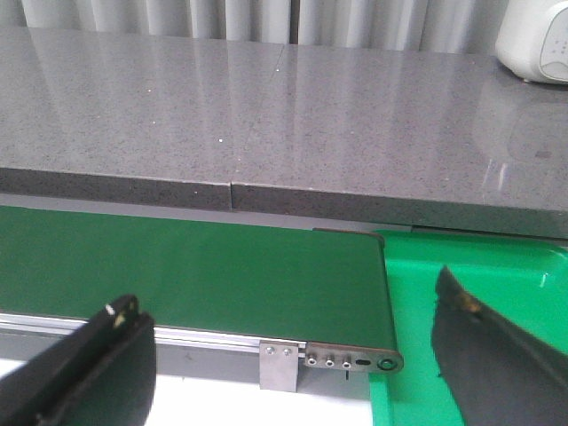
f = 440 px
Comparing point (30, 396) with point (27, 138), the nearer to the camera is point (30, 396).
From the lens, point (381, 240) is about 48.4 centimetres away.
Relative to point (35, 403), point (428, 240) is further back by 47.5 centimetres.
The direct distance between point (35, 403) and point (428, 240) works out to 52.3 centimetres.
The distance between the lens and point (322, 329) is 38.1 centimetres.
